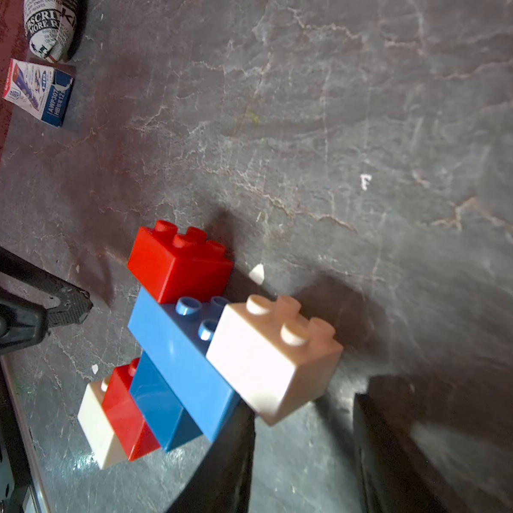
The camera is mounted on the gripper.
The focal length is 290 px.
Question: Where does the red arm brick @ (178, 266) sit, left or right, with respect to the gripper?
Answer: left

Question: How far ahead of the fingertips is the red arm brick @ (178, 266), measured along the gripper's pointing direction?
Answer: approx. 3.6 cm

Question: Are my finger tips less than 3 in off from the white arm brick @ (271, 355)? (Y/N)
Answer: Y

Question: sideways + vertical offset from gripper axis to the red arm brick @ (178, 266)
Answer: left by 4.9 cm and up by 3.2 cm

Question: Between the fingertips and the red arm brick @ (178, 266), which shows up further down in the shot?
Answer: the fingertips

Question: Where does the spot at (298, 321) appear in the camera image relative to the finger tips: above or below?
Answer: above

